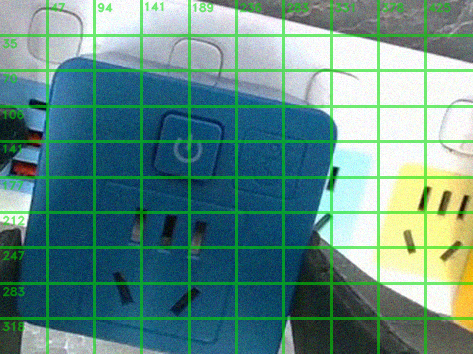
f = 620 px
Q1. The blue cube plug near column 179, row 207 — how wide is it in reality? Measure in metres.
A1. 0.057 metres

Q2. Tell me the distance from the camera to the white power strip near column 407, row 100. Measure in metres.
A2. 0.182 metres

